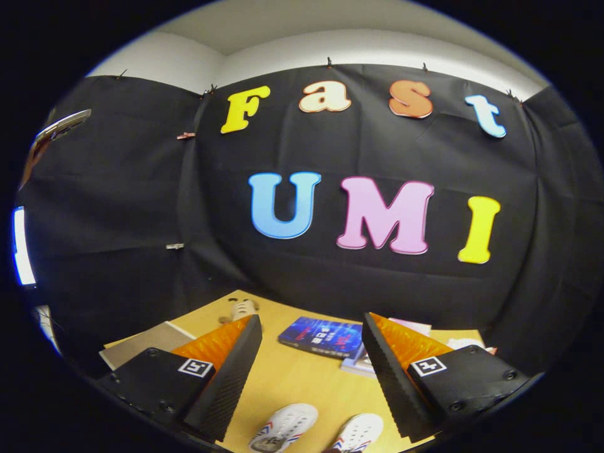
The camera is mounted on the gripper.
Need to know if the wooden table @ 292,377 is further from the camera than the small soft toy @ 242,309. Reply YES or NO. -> NO
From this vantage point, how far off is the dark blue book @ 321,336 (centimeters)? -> 57 centimeters
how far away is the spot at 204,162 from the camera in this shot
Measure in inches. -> 44 inches
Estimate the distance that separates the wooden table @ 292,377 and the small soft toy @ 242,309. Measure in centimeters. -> 37 centimeters
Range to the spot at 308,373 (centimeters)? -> 44 centimeters
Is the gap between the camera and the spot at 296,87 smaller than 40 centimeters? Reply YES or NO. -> NO
